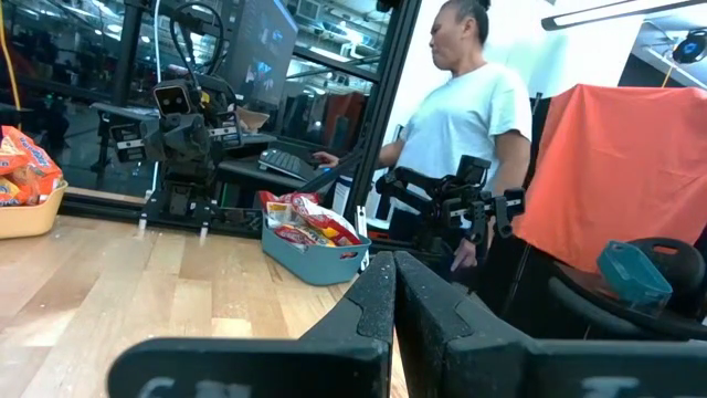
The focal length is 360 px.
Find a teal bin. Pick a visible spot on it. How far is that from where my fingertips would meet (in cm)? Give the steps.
Where the fingertips would meet: at (390, 265), depth ≈ 11.0 cm
Teal bin: at (325, 265), depth ≈ 61.0 cm
Ahead = object depth - fingertip depth = 61.0 - 11.0 = 50.0 cm
Right of the fingertips ≈ -6.4 cm
Down from the fingertips ≈ 8.8 cm
Straight-line distance = √(ahead² + right² + down²) = √(50.0² + (-6.4)² + 8.8²) = 51.2 cm
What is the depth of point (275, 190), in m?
1.15
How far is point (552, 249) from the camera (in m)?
2.30
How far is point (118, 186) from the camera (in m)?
2.75
